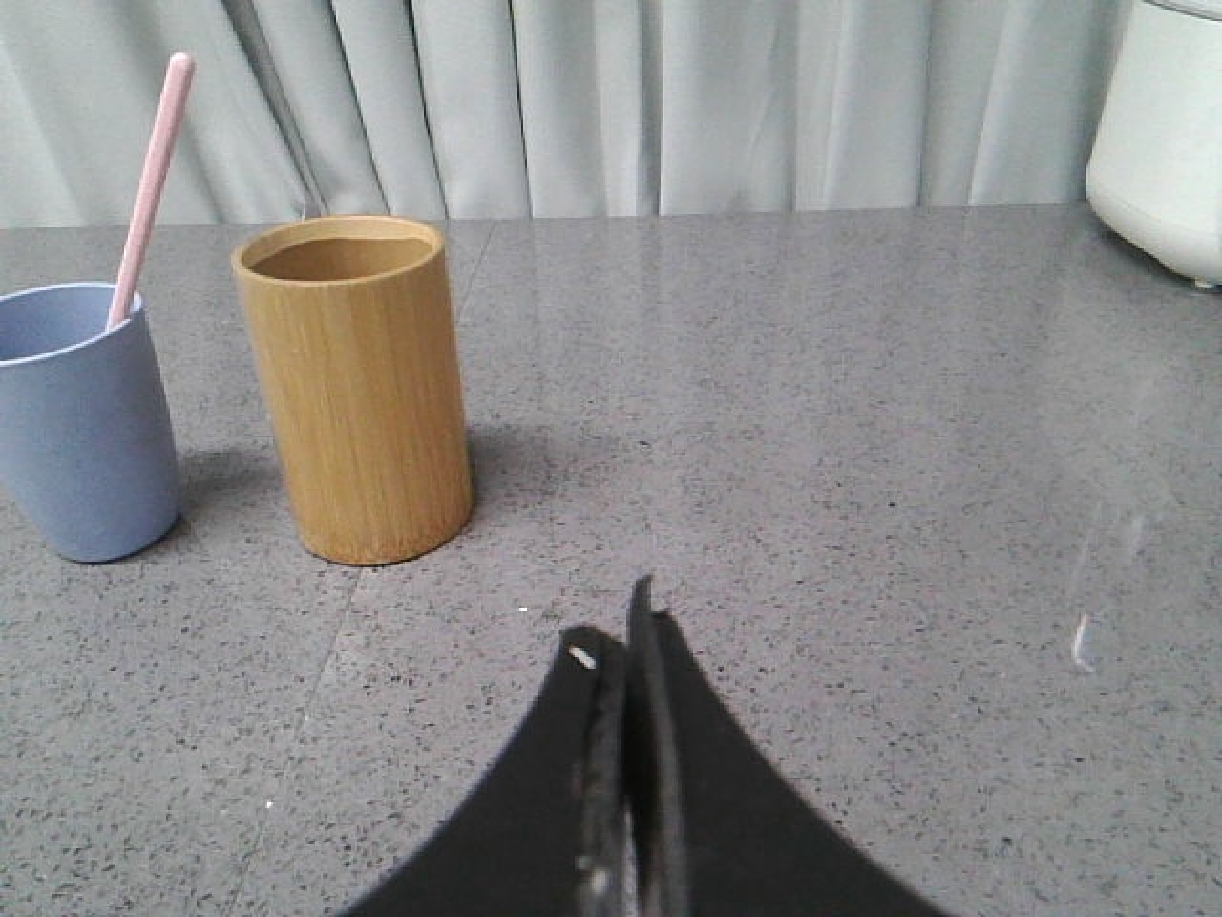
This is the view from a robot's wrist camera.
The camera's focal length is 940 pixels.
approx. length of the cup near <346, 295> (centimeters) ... 14.9
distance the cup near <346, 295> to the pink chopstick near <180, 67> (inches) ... 3.7
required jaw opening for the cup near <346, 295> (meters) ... 0.079
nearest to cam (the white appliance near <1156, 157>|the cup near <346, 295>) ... cup
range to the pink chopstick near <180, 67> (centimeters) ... 32.9
